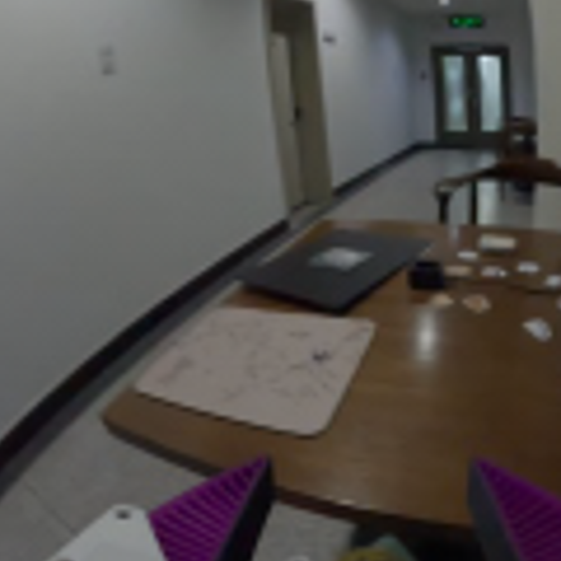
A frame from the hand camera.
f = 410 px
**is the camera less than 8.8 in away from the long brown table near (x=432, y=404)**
no

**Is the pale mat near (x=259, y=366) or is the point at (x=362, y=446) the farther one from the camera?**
the pale mat near (x=259, y=366)

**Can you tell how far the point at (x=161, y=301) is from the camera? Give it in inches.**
92.7 in

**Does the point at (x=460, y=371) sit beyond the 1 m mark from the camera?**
no

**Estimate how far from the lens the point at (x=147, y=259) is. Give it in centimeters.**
223.0 cm

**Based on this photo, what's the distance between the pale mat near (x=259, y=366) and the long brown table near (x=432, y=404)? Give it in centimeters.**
21.2 cm

